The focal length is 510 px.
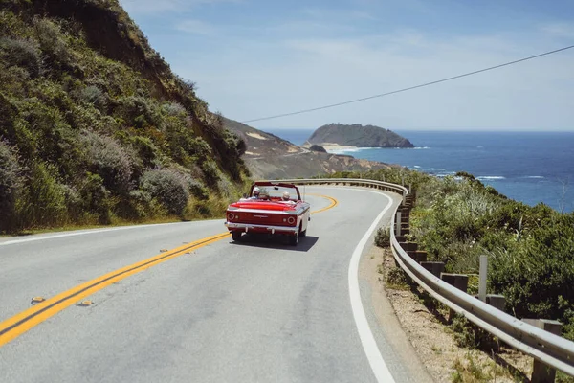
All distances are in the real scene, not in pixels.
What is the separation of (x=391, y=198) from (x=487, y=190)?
773cm

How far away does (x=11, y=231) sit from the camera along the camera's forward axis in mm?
11594

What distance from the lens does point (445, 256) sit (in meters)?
11.4

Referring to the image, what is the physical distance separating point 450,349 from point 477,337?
0.36 meters

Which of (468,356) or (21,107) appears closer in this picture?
(468,356)

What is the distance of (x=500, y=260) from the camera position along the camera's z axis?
901 centimetres

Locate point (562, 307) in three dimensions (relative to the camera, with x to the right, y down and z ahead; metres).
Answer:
(4.00, 1.69, 7.45)

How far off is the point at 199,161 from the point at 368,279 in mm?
18599

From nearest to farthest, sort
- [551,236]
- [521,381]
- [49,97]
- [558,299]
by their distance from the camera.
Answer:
1. [521,381]
2. [558,299]
3. [551,236]
4. [49,97]

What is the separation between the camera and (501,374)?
4.93 meters

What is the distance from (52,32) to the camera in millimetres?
21484

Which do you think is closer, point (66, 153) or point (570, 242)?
point (570, 242)

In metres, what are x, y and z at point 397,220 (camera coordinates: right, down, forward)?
(2.61, 0.69, 12.09)

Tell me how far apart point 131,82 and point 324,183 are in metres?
27.6

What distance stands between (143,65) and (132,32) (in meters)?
2.73

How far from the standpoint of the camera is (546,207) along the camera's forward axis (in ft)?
42.8

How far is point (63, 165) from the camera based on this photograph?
15.0m

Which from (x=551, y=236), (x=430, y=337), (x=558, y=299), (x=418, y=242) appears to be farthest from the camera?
(x=418, y=242)

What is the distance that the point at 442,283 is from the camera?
6531mm

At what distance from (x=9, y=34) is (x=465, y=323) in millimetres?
19377

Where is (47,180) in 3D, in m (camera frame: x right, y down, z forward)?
(-6.30, -0.29, 13.48)

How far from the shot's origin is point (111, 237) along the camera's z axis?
1157cm

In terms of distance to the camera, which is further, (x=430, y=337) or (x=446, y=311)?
(x=446, y=311)
